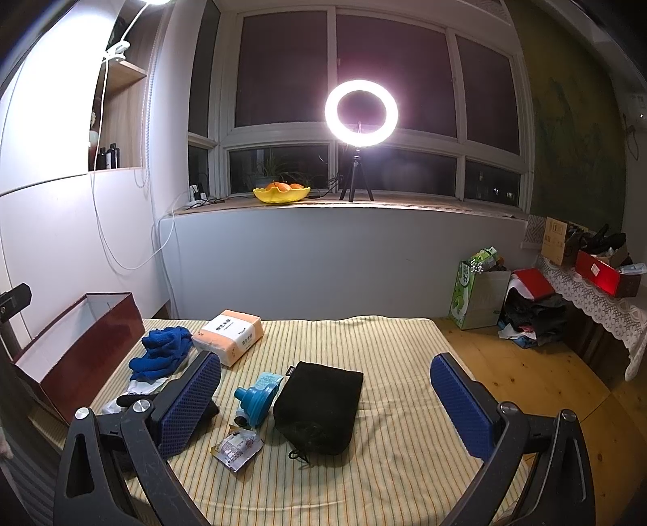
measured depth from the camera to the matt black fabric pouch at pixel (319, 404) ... 28.6 cm
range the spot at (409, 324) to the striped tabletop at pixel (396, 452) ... 30.2 cm
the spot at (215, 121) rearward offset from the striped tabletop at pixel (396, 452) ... 96.4 cm
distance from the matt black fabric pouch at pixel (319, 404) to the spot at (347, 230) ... 61.8 cm
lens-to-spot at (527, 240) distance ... 82.9 cm
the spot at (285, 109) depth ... 125.2 cm
